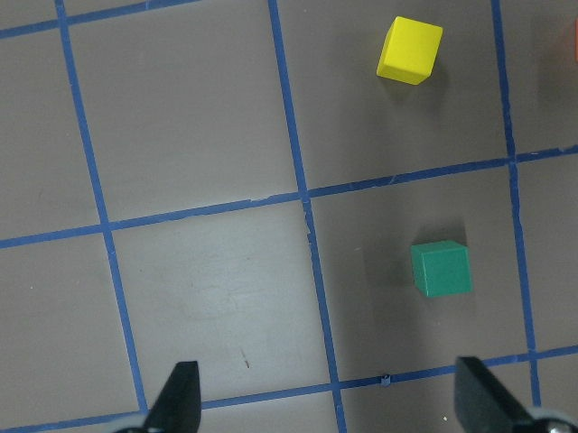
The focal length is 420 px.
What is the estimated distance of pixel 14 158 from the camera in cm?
48.9

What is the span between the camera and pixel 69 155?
48.8 cm

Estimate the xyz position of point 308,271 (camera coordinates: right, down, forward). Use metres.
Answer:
(0.020, 0.064, 0.497)

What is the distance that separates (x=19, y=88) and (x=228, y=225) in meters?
0.286

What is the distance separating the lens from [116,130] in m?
0.484

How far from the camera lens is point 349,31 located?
1.535 ft

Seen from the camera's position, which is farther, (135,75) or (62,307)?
(62,307)

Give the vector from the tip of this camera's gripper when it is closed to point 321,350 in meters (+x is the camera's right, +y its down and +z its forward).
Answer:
(0.025, 0.103, 0.347)

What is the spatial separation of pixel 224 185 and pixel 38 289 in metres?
0.260

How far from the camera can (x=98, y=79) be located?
478 mm

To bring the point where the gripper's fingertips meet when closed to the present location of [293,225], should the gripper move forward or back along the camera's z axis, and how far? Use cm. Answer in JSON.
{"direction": "forward", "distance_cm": 33.1}

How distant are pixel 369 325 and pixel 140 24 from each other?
0.437m

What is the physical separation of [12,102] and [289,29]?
1.084ft

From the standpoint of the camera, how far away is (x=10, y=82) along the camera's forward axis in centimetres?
48.0

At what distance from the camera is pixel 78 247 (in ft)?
1.639

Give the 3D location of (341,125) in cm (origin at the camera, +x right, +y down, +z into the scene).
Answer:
(5.8, -10.6, 47.9)

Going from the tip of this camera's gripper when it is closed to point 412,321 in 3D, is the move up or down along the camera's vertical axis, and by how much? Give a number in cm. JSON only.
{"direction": "down", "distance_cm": 6.6}

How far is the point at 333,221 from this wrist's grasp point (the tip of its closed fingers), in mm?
336

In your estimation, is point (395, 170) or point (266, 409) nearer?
point (395, 170)

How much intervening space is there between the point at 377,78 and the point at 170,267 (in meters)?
0.326

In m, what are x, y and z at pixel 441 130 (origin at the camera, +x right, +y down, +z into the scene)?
(0.171, -0.100, 0.477)

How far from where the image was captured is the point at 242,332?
19.95 inches

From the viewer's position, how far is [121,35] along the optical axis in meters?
0.473

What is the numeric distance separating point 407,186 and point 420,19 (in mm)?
186
